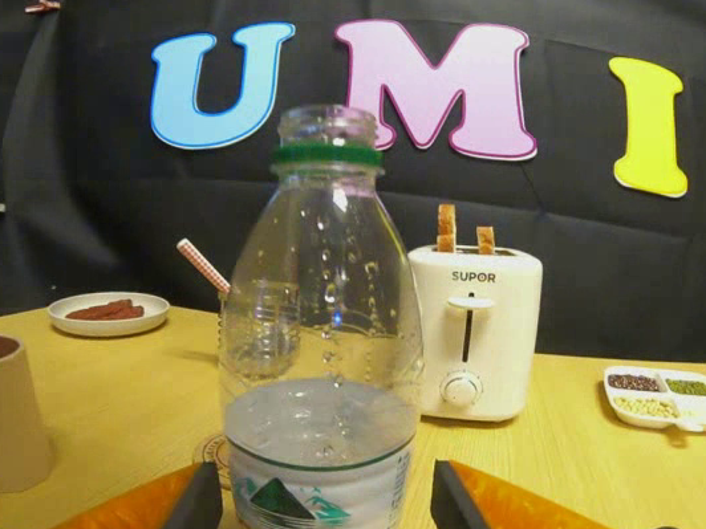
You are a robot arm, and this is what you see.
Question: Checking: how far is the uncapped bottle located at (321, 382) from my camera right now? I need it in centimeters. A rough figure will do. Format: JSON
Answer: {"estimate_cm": 11}

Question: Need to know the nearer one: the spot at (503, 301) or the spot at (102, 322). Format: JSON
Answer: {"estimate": "spot at (503, 301)"}

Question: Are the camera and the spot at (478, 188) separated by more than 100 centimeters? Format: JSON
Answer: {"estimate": false}

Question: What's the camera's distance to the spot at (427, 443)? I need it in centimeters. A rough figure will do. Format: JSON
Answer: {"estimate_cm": 32}

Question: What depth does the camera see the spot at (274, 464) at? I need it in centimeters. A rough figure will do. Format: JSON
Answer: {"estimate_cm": 11}

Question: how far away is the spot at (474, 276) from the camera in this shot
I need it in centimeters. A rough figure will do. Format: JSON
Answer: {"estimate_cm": 34}

